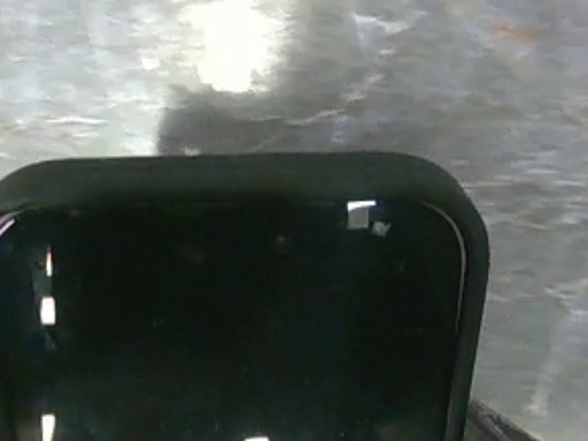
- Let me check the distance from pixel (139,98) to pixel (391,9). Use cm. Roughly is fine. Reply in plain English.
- roughly 5 centimetres
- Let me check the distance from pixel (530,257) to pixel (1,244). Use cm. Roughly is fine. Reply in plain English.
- roughly 9 centimetres
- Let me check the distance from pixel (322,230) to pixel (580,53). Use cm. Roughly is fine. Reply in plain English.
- roughly 5 centimetres
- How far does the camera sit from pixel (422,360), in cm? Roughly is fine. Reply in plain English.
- Looks like 12 centimetres.
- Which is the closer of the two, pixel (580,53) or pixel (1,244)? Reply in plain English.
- Pixel (1,244) is closest.
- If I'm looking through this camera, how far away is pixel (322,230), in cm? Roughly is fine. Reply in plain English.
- The camera is 11 centimetres from pixel (322,230).
